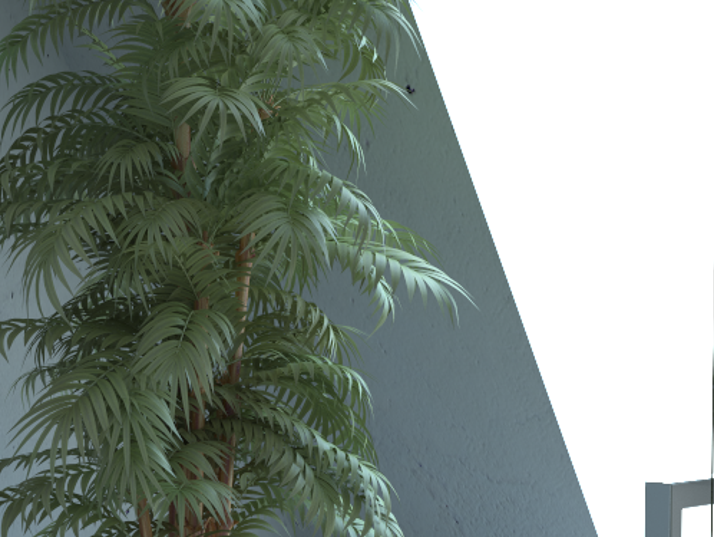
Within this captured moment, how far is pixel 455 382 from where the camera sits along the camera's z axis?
335 centimetres

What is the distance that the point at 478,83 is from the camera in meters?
2.99

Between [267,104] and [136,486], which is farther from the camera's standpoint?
[267,104]

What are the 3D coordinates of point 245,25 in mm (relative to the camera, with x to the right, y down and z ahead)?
(-178, -385, 2036)

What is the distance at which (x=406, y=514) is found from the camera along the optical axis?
148 inches

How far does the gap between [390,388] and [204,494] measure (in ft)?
5.08

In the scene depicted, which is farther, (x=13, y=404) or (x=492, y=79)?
(x=13, y=404)

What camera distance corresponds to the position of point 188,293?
2.24 m

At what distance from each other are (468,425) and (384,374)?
0.86 feet

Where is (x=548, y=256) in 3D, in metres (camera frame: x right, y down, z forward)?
(0.47, -0.03, 3.23)

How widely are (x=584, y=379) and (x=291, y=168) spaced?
153 centimetres

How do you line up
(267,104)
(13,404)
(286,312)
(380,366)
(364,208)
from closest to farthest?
(364,208), (267,104), (286,312), (13,404), (380,366)

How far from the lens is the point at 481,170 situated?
2988 millimetres

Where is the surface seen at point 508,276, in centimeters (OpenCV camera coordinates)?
(36, 2, 307)

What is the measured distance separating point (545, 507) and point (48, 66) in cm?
178

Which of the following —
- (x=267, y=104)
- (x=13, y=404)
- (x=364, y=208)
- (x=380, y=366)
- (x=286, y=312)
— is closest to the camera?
(x=364, y=208)

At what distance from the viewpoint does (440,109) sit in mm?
2893

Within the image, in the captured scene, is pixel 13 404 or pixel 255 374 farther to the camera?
pixel 13 404

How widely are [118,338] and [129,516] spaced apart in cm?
158

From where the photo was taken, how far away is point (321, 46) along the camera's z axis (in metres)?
2.29

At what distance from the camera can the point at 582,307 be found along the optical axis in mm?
3359

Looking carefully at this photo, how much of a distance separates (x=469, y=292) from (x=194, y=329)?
4.02ft

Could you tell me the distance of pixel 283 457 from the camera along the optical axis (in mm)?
2150
